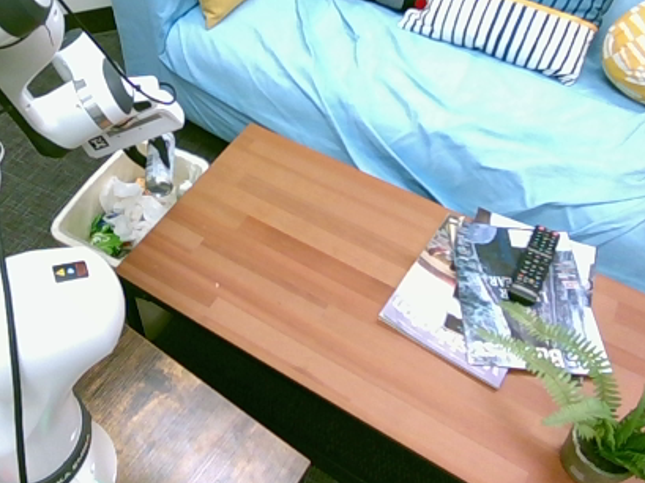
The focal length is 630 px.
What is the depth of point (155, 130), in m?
1.17
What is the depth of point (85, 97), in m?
0.97
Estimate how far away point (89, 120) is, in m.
0.97
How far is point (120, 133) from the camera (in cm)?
117.0
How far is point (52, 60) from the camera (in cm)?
80.5
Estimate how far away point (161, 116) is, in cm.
114.7
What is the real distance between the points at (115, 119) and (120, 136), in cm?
18.2
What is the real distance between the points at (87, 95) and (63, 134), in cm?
7.1
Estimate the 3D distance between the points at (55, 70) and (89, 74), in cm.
16.9
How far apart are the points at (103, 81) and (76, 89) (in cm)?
4.3
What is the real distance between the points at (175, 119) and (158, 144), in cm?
8.2
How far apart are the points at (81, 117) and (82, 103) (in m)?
0.02
